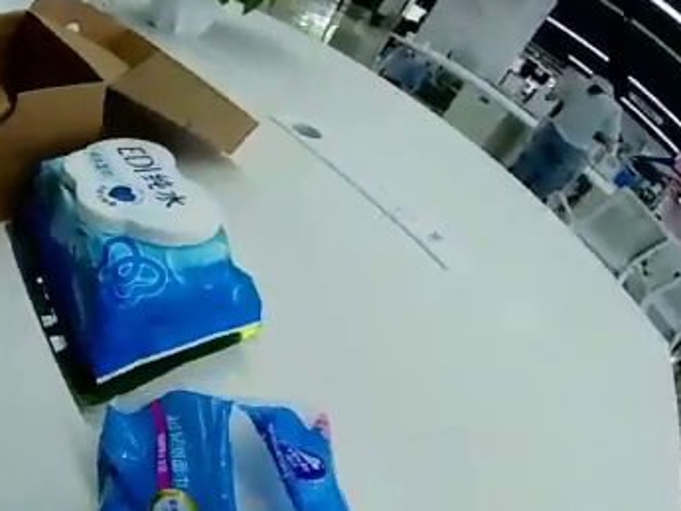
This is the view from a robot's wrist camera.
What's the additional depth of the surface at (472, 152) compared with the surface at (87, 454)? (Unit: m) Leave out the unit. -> 0.736
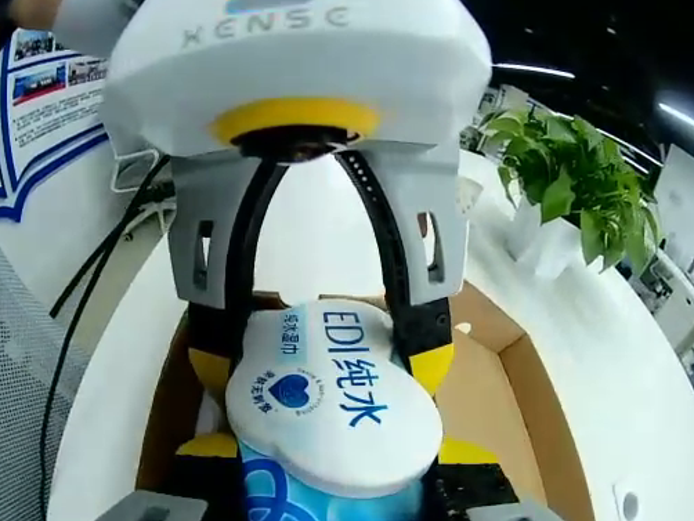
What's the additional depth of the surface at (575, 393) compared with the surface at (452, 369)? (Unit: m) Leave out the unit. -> 0.078
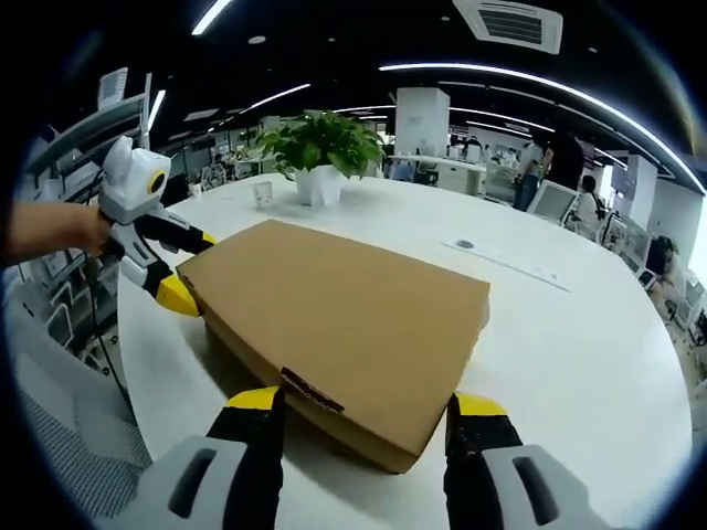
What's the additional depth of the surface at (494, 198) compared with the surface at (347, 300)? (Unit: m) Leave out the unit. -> 2.427
